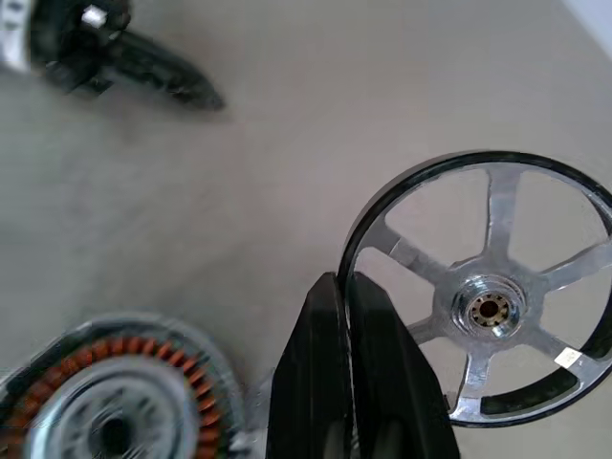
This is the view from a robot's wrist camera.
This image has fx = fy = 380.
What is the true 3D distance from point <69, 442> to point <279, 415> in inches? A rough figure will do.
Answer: Around 5 inches
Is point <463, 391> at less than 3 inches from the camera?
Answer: No
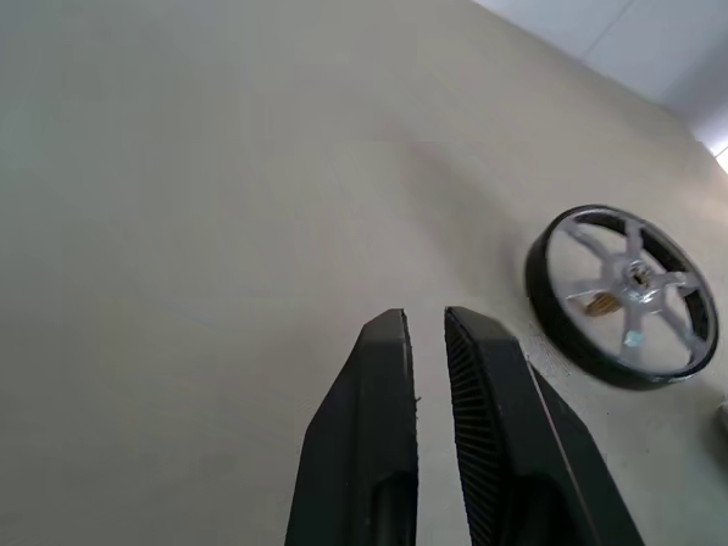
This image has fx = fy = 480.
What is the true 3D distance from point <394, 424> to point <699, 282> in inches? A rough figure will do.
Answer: Around 8 inches
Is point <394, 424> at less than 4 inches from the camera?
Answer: Yes
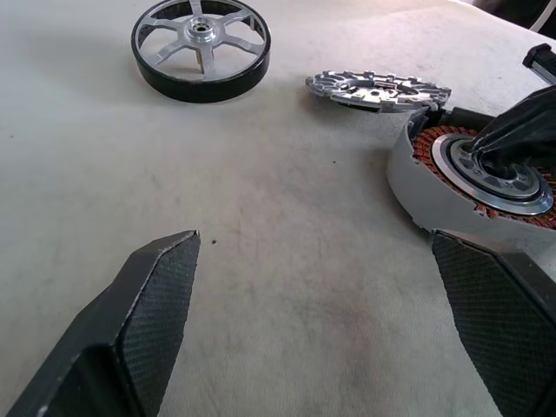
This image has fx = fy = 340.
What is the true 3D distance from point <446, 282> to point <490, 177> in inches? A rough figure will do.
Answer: Around 4 inches
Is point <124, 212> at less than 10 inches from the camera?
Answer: Yes
